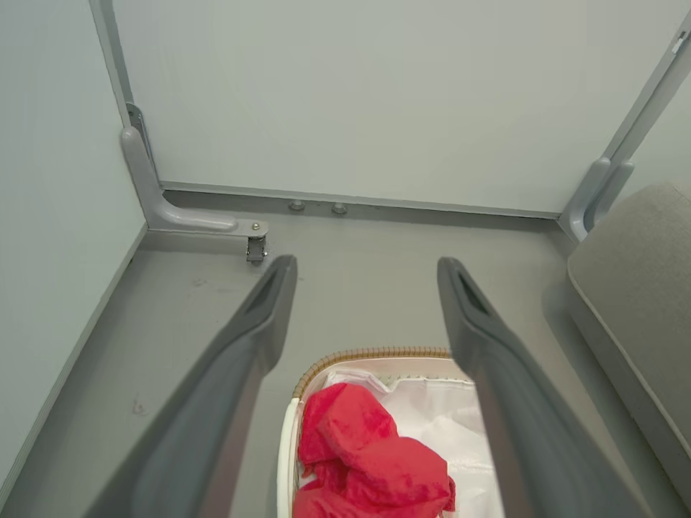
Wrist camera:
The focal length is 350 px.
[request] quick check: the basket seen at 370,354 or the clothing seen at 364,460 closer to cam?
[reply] I'd say the clothing.
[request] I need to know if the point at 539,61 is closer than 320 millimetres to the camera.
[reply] no
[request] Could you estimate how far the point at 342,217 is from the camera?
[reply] 834 millimetres, roughly.
